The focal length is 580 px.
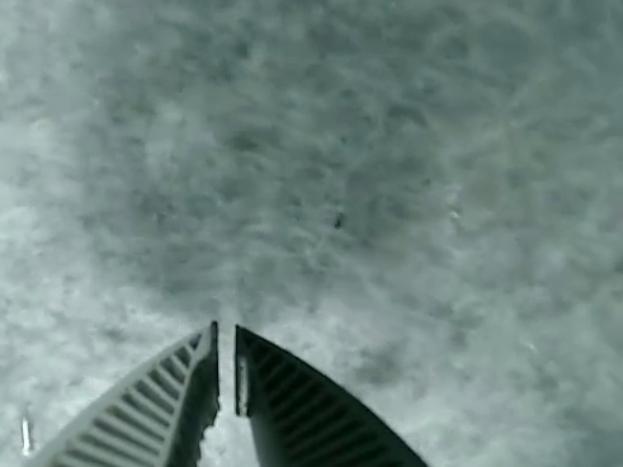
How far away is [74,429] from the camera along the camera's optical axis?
0.089m

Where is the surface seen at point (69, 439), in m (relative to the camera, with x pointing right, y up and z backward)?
(-0.038, -0.032, -0.087)

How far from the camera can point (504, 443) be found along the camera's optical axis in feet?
0.480

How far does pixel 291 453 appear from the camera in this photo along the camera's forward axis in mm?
91

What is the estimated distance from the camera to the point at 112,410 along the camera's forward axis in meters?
0.093

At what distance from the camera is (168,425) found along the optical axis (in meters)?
0.092

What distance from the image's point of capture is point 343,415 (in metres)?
0.096

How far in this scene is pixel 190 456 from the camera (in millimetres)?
98

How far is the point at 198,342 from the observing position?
0.113 m

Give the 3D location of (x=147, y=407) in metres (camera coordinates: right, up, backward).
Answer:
(-0.027, -0.029, -0.094)

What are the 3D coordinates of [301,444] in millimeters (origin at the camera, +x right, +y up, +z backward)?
(-2, -34, -92)

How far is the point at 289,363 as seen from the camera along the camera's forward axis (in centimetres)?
10.8
